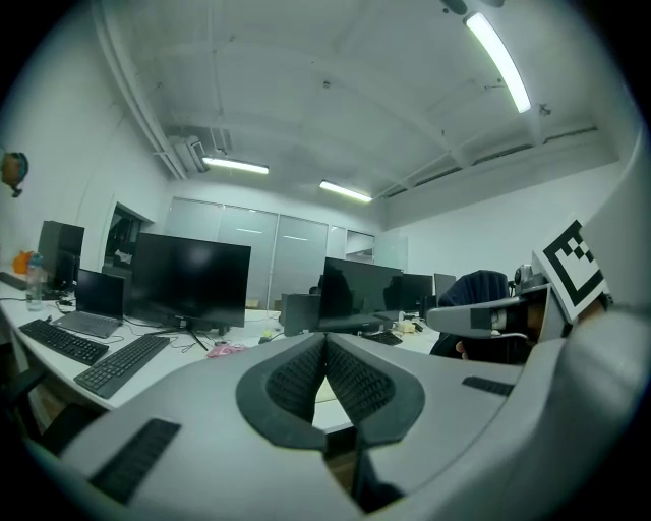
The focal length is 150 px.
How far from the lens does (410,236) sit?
3724 mm

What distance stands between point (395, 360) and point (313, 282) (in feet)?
11.86

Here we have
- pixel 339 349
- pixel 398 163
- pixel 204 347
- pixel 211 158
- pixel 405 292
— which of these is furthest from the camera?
pixel 398 163

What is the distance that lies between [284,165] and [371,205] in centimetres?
285.2

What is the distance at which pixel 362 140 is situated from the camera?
2676mm

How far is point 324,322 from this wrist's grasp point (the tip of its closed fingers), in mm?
709

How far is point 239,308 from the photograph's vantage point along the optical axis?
0.62m

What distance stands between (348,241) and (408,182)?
2392 mm

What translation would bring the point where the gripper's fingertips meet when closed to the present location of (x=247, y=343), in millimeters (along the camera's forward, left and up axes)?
(500, 356, -344)

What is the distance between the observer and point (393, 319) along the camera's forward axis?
986 mm

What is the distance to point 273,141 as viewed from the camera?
9.085ft

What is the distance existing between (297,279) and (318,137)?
10.096ft

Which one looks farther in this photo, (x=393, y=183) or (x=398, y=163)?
(x=393, y=183)

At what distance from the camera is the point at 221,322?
1.946 ft

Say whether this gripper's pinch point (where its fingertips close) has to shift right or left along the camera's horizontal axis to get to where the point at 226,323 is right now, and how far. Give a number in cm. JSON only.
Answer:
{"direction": "left", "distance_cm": 44.9}

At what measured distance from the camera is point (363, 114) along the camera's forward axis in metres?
2.06

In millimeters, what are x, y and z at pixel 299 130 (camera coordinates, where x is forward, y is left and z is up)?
(2505, 476, 2457)

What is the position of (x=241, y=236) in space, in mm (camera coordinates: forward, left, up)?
(3076, 1768, 430)

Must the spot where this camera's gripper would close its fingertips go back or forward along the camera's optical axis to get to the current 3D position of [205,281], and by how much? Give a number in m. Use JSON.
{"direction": "forward", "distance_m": 0.476}

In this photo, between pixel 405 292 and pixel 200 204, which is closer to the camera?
pixel 405 292

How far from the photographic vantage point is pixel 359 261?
436.4 centimetres

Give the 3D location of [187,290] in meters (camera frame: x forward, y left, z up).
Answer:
(0.555, 0.614, -0.153)

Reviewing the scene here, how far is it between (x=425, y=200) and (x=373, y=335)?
3.98m

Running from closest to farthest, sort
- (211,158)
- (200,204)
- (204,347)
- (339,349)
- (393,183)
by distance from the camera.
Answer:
(339,349) → (204,347) → (211,158) → (200,204) → (393,183)

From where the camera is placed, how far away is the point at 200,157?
2406 millimetres

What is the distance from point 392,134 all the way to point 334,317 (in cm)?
337.2

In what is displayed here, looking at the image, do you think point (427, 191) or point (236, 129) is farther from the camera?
point (427, 191)
